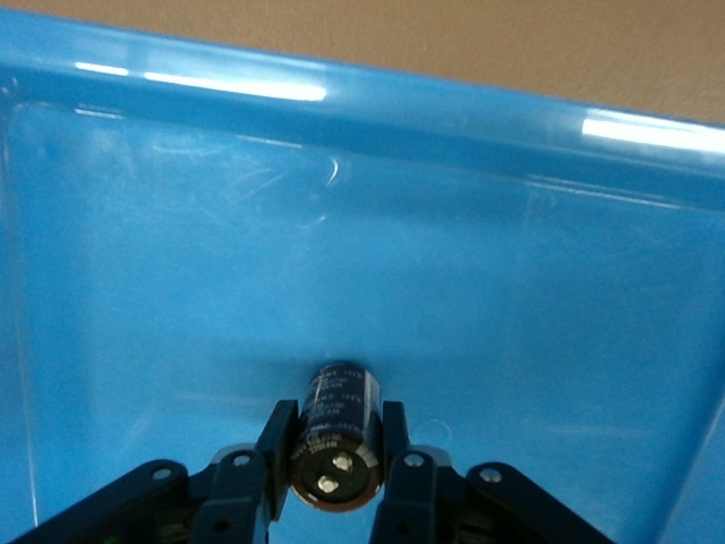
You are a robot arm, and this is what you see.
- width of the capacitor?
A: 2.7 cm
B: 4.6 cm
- A
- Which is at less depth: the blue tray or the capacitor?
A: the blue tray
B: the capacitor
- B
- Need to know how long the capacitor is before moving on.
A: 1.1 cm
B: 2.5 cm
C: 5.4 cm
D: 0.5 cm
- C
